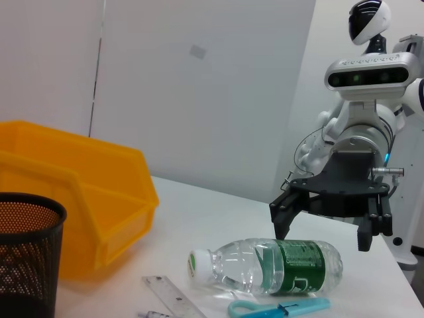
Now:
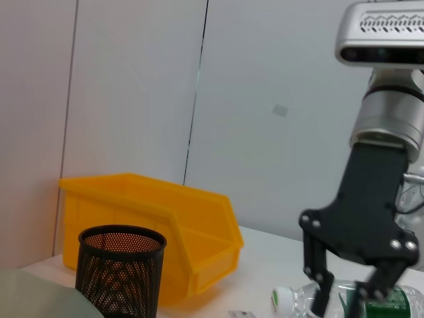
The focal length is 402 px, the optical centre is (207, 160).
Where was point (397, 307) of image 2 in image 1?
[313, 264]
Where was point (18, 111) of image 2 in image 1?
out of view
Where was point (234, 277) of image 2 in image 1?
[147, 236]
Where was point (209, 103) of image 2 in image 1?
[118, 39]
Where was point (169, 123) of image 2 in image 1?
[71, 61]
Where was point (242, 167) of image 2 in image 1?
[157, 114]
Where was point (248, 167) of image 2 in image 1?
[163, 114]
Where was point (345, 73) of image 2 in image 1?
[266, 16]
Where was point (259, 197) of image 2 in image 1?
[174, 146]
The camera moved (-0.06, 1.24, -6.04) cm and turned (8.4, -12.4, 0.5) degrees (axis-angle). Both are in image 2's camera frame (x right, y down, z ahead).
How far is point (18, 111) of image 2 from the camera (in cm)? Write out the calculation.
Match in image 1: out of view, so can't triangulate
Depth by eye ~ 48.5 cm
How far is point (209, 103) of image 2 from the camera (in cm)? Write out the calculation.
Match in image 1: (118, 39)
Lens distortion: small
Corrected for the turn = (118, 39) rotated by (-8.4, 12.4, -0.5) degrees = (207, 104)
Parallax in x = 207 - 209 = -2 px, too small to triangulate
Depth by eye ~ 91.3 cm
